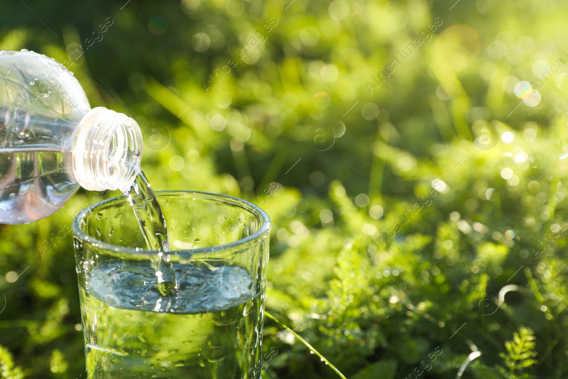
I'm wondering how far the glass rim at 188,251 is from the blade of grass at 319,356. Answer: That's roughly 95 mm.
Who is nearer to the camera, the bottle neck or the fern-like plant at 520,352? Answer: That's the bottle neck.
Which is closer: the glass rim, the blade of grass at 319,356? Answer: The glass rim is in front.
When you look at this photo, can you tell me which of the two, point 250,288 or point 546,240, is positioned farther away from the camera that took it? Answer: point 546,240
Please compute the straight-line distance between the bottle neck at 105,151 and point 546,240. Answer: Roughly 233 mm.
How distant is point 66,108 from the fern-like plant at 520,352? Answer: approx 217 mm
